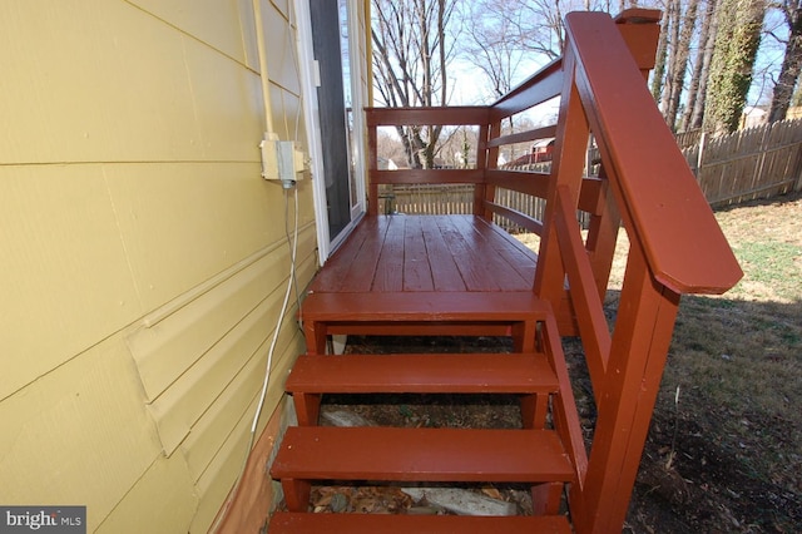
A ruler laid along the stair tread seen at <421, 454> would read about 0.83 m.
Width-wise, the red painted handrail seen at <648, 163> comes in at 0.16 m.
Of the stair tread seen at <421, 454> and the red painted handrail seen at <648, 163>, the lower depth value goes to the red painted handrail.
